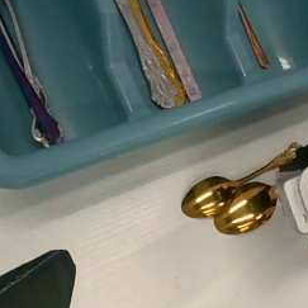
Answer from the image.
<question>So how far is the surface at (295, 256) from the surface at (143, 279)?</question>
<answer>My estimate is 165 mm.</answer>
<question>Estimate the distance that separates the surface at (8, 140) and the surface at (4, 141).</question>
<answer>Best guess: 4 mm.</answer>
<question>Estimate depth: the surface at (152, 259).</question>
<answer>Around 429 mm.</answer>
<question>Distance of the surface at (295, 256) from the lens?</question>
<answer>Its depth is about 483 mm.</answer>
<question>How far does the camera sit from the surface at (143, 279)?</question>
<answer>It's 420 mm away.</answer>
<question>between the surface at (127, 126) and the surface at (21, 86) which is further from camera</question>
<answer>It would be the surface at (21, 86).</answer>
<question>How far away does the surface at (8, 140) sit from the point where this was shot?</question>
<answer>Looks like 400 mm.</answer>
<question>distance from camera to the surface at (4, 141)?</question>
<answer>I'd say 397 mm.</answer>
